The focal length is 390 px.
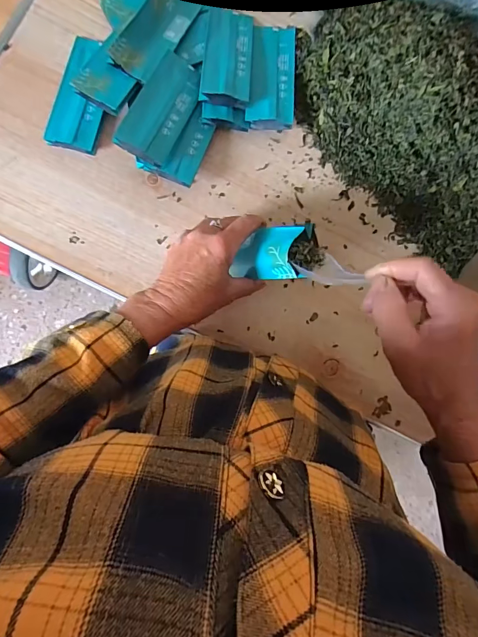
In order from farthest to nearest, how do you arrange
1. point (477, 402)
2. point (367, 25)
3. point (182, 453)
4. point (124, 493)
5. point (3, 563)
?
point (367, 25)
point (477, 402)
point (182, 453)
point (124, 493)
point (3, 563)

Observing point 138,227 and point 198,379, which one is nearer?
point 198,379

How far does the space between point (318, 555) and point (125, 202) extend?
0.399 meters

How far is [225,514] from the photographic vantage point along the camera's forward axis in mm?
163

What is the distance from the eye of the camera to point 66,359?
297mm

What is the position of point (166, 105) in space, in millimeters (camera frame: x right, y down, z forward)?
(-79, -232, 419)

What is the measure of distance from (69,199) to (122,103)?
0.396 ft

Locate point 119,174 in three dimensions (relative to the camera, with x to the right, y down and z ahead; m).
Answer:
(-0.137, -0.165, 0.443)

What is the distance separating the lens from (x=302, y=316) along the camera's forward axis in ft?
1.465

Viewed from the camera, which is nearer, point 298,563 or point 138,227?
point 298,563

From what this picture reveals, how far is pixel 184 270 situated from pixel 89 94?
241mm

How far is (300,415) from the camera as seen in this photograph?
0.900 feet

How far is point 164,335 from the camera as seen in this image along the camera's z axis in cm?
32.8

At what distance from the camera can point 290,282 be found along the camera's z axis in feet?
1.463

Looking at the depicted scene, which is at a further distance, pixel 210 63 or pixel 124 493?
pixel 210 63

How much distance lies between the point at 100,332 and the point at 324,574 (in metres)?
0.232

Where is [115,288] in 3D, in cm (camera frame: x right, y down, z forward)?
(-14.0, -3.4, 43.8)

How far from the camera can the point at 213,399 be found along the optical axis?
267 millimetres

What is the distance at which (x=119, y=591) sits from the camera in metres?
0.124

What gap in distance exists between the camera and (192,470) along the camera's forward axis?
18.1 centimetres

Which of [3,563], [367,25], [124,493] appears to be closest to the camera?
[3,563]

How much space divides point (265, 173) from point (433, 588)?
41.0 cm

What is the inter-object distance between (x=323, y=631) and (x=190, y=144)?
1.401 ft
